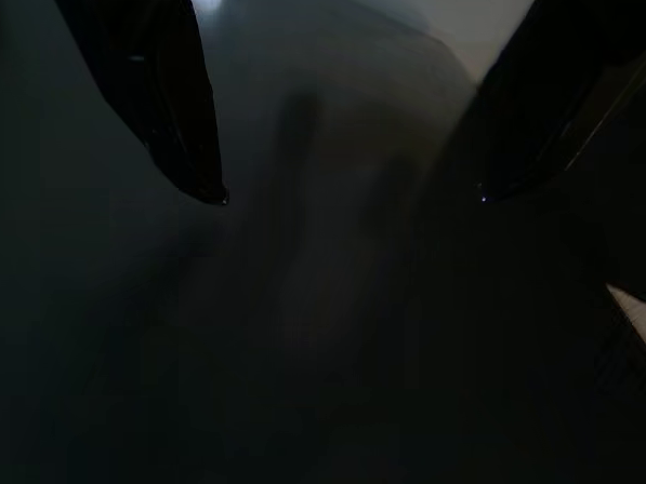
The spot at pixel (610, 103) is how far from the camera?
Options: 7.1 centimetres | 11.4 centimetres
7.1 centimetres

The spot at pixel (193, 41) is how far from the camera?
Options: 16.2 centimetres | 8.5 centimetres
8.5 centimetres

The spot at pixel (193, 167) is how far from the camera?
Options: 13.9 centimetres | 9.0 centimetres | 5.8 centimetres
9.0 centimetres

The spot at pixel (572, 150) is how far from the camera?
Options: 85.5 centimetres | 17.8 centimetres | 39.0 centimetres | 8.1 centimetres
8.1 centimetres

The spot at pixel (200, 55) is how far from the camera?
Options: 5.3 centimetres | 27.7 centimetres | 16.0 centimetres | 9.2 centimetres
9.2 centimetres

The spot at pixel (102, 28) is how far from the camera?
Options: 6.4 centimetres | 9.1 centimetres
6.4 centimetres

